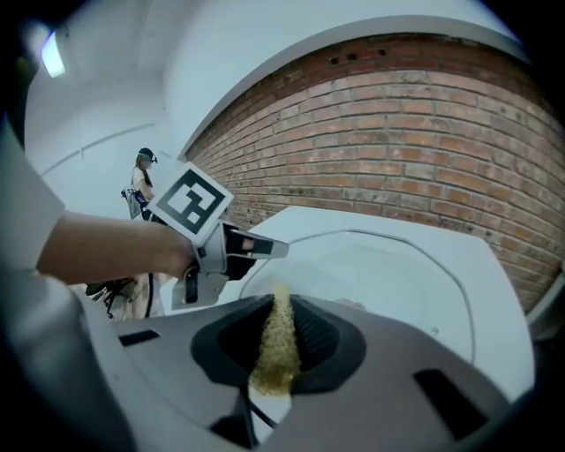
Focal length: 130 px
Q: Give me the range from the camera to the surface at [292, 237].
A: Estimated at 40.2 cm.
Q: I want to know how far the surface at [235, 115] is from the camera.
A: I'd say 72.7 cm.
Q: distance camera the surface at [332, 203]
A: I'd say 62.0 cm.
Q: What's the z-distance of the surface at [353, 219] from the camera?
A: Roughly 43.6 cm.
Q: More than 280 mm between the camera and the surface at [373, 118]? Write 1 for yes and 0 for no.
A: 1
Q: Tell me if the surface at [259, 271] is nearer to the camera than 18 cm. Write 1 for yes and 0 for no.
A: 0
